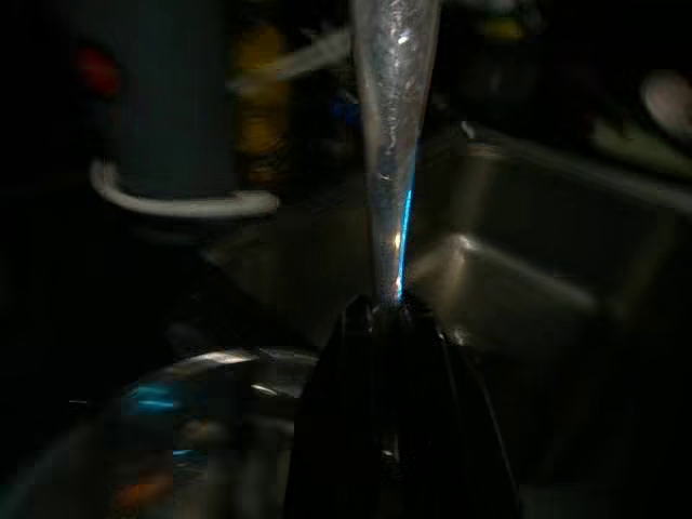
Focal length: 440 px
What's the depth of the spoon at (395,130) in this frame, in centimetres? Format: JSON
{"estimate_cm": 8.8}
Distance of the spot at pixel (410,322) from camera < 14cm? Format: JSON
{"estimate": true}
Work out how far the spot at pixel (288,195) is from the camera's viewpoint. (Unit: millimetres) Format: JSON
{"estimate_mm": 494}
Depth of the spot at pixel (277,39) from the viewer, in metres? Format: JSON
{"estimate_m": 0.447}
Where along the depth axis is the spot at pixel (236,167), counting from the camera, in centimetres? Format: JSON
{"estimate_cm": 38.9}
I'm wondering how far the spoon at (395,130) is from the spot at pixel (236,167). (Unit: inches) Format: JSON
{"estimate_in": 12.8}
